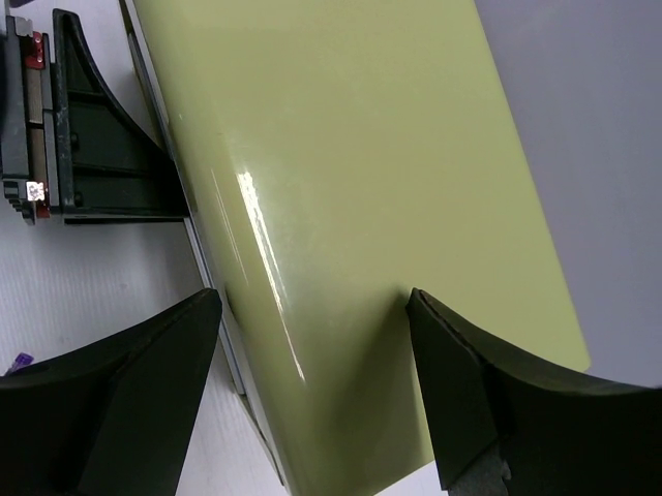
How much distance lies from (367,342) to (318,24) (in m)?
0.121

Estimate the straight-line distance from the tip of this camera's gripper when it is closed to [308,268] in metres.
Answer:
0.013

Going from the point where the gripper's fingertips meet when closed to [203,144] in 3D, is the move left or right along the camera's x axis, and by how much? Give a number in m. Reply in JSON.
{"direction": "left", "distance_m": 0.038}

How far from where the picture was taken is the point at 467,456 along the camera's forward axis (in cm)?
8.8

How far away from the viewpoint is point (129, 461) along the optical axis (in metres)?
0.083

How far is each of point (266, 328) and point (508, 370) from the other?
8.4 cm

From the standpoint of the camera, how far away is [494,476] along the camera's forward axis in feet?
0.247

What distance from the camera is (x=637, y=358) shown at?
1.125 feet

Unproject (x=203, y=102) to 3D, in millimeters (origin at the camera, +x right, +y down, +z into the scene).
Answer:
(-44, -53, 140)

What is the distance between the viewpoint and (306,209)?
14.5cm

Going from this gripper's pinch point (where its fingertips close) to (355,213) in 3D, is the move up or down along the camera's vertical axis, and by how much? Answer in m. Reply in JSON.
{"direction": "up", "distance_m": 0.032}

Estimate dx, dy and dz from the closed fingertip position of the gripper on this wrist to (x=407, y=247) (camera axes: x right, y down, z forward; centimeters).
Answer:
(3.5, -1.9, 0.7)

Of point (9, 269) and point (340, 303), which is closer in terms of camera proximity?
point (340, 303)

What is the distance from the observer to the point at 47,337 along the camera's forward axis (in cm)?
28.6

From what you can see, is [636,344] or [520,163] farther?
[636,344]

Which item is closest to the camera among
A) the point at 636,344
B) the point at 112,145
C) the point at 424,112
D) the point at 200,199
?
the point at 200,199

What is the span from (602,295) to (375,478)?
319mm

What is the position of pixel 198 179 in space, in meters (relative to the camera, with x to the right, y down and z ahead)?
(-0.047, -0.026, 0.142)

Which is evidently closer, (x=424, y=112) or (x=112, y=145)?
(x=424, y=112)

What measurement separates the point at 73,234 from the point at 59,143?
130 millimetres

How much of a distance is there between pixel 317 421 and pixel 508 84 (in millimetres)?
402

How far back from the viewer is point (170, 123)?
0.486 ft

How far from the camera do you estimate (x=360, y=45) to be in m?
0.158

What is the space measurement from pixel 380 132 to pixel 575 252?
1.012 feet

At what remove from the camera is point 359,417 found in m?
0.143

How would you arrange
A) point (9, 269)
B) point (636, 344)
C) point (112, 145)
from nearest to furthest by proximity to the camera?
point (112, 145), point (9, 269), point (636, 344)

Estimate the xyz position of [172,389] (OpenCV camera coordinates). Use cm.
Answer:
(-4.1, 3.5, 10.4)
